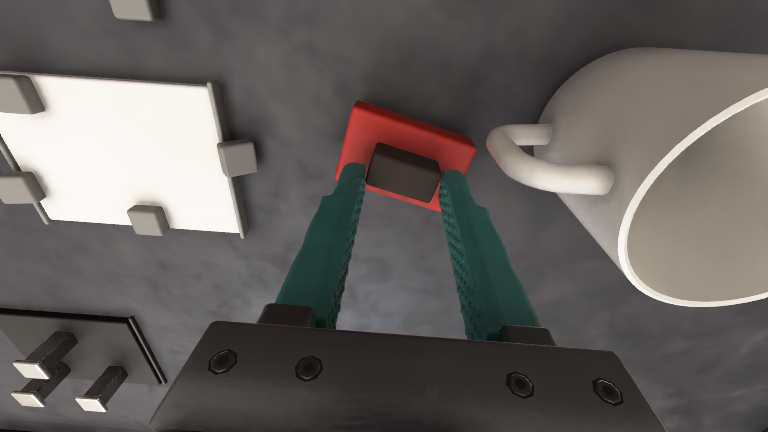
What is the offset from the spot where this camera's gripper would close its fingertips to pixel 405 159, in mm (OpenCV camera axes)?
(1, -10, -9)

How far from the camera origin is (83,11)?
167 millimetres

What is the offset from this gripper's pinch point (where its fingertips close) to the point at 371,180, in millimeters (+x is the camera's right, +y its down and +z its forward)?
(-16, 1, -7)

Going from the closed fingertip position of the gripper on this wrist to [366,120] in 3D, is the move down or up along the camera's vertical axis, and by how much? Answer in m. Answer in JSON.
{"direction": "up", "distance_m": 0.031}

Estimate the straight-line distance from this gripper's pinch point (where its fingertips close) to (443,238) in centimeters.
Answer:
8.1

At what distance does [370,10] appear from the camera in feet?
0.527

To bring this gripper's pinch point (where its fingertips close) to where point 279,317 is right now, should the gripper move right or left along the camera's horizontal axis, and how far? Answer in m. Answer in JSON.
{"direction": "left", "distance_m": 0.034}

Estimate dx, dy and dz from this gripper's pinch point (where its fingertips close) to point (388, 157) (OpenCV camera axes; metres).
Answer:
(-0.008, -0.010, -0.013)

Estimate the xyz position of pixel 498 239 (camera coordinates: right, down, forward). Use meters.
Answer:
(0.040, 0.008, 0.110)

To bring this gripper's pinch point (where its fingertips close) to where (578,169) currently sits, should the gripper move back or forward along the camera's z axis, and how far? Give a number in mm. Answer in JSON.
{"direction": "back", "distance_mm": 52}

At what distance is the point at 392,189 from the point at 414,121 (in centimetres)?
4.2

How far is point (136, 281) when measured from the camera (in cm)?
27.0

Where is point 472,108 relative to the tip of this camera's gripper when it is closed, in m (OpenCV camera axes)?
(0.041, -0.044, 0.017)

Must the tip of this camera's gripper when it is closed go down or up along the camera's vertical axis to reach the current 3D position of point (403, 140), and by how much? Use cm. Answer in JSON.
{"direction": "up", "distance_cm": 2.2}

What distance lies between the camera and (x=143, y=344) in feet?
1.009

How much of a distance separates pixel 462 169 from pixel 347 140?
65 mm

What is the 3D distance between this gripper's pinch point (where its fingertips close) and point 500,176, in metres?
0.076

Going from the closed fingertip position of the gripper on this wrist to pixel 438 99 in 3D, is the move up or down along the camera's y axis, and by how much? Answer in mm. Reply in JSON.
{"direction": "up", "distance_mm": 48}

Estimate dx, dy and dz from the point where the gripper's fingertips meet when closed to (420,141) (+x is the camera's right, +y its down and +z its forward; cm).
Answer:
(1.0, -2.1, 0.2)

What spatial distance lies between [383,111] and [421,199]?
0.052 metres
